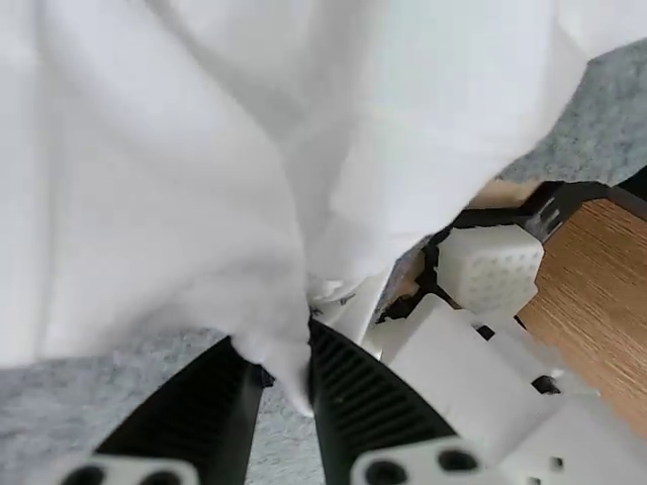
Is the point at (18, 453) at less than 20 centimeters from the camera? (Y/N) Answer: Y.
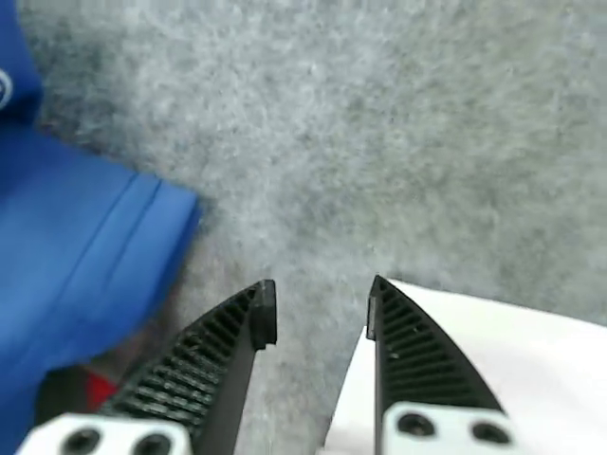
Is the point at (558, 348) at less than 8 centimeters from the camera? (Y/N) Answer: N.
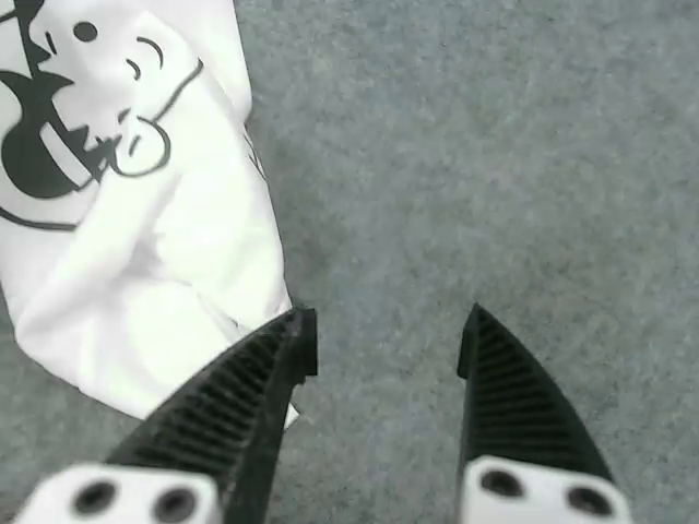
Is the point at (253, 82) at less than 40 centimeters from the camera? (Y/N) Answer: Y.
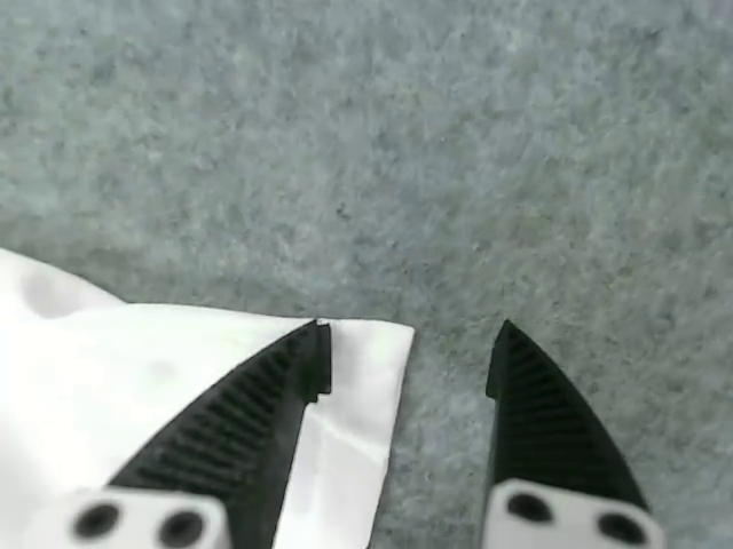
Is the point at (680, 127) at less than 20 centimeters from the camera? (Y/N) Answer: Y.
